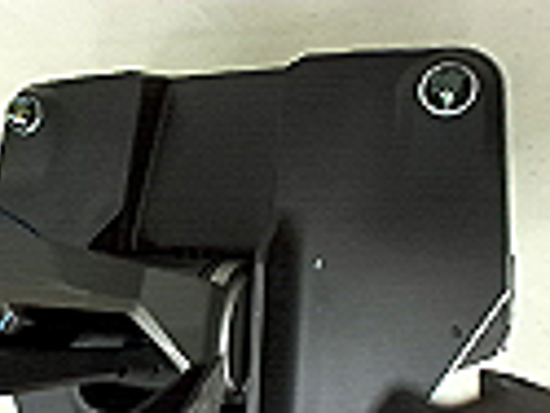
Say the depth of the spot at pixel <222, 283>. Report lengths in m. 0.342 m
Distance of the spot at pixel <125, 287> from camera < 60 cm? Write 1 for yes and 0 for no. 1
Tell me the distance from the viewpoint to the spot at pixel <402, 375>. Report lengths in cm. 36.1 cm
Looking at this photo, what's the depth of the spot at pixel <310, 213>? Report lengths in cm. 40.4 cm
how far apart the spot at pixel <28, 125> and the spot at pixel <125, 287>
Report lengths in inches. 16.2 in
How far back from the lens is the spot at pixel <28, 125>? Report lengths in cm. 54.5 cm
